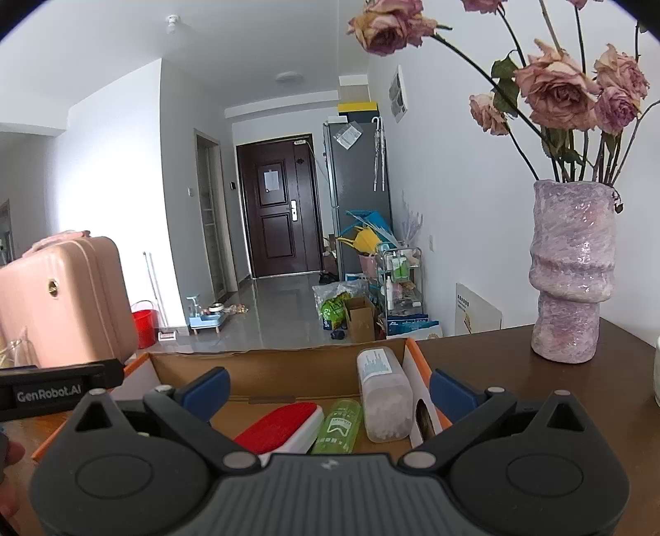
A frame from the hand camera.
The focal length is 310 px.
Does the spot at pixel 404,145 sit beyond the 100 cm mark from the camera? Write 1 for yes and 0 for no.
1
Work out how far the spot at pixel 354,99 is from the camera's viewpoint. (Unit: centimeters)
300.7
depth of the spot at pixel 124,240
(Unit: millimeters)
2371
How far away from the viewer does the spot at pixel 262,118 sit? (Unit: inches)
155.1
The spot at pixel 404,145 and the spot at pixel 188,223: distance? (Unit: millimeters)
2149
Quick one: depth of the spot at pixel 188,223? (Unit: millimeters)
2788
